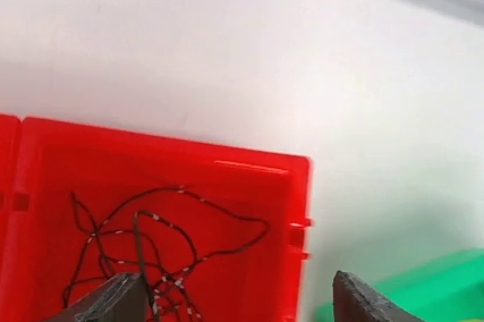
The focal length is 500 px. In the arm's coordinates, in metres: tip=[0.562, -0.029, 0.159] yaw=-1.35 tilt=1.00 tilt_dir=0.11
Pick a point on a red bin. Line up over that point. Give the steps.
Red bin: at (272, 230)
Going straight down, the gripper lands at: (199, 280)
Gap right in the image ≈ 0.029 m
Gap up in the image ≈ 0.022 m
Image right, in the arm's axes = (cos(yaw), sin(yaw)) = (cos(-1.35), sin(-1.35)) = (0.219, -0.976)
Image up, in the arm's axes = (-sin(yaw), cos(yaw)) = (0.976, 0.219)
Move = gap right * image right + gap up * image up = 0.029 * (0.219, -0.976) + 0.022 * (0.976, 0.219) = (0.028, -0.023) m
Target = tip + move = (0.562, -0.029) + (0.028, -0.023) = (0.590, -0.052) m
Length of the move = sqrt(0.028^2 + (-0.023)^2) = 0.036 m
Lined up before moving (within 0.02 m)? 0.036 >= 0.02, so no
